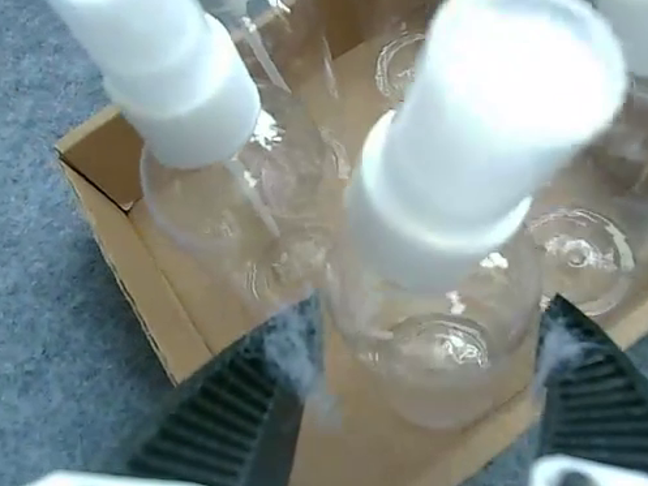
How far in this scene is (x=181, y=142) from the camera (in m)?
0.104

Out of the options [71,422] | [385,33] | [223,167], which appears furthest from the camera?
[385,33]

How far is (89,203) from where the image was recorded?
19.1 centimetres

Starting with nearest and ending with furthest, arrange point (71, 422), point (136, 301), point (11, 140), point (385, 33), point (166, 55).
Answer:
point (166, 55)
point (136, 301)
point (71, 422)
point (385, 33)
point (11, 140)

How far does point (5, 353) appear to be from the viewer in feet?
0.713

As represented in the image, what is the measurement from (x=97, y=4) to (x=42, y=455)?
0.561 ft

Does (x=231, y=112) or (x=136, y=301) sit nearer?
(x=231, y=112)

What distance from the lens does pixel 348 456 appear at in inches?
7.12

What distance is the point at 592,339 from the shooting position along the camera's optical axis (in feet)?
0.337

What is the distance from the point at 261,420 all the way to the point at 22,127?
0.702 feet

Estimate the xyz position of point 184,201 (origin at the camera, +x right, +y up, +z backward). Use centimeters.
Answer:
(-2.8, 0.8, -12.0)

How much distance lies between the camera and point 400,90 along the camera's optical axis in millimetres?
224

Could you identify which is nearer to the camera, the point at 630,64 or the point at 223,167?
the point at 630,64

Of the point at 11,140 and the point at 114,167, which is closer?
the point at 114,167

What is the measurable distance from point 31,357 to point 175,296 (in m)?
0.056

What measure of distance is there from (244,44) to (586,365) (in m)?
0.102

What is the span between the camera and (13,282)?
228 mm

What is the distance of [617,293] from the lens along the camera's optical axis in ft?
0.529

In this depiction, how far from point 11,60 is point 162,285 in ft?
0.489

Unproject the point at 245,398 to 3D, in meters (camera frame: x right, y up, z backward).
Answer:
(-0.013, -0.026, -0.102)

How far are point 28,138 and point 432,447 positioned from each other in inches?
8.09

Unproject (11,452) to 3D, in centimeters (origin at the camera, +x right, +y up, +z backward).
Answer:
(-10.5, -7.0, -20.3)

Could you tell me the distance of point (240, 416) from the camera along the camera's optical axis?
9.8cm
